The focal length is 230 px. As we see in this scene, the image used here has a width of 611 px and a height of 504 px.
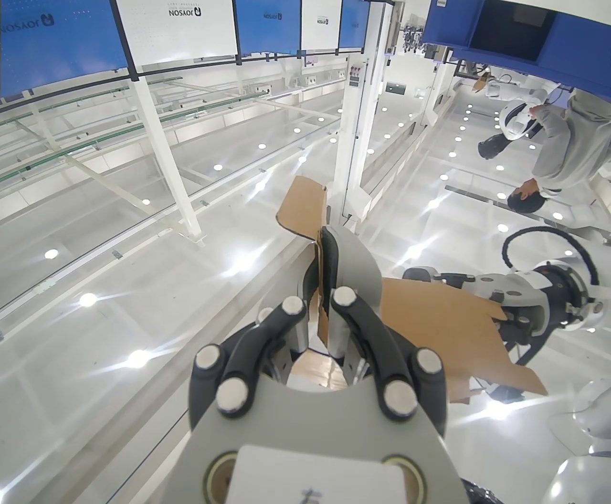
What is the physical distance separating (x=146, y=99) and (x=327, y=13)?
333.3 centimetres

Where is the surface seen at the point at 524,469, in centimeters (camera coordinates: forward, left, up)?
(254.8, -260.8, -295.8)

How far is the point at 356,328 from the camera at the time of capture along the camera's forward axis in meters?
0.078

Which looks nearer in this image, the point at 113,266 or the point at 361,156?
the point at 113,266

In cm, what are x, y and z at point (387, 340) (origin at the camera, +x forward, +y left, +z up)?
(7.2, -2.2, -3.2)

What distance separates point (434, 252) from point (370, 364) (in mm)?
5038

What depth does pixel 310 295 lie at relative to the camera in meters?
0.108

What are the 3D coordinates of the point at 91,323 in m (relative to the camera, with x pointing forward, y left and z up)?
(3.178, 3.505, -1.316)

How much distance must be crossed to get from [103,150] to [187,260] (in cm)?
252.6

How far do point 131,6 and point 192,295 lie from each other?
3864 mm

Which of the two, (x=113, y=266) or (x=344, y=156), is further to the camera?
(x=344, y=156)

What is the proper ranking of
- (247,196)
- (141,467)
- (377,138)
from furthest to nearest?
(377,138)
(247,196)
(141,467)

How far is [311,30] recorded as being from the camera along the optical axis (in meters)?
3.676

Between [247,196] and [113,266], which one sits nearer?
[113,266]

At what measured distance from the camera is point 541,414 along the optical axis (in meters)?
2.808

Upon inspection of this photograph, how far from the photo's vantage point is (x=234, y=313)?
13.519 ft

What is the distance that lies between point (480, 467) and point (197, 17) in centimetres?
648.5

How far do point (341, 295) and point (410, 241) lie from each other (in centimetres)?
512.6

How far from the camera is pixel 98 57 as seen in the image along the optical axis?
187.4cm

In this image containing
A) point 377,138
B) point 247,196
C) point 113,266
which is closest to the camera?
point 113,266

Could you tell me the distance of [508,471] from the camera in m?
2.576

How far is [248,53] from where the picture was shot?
312.4 centimetres

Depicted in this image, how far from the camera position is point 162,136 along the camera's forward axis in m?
2.717
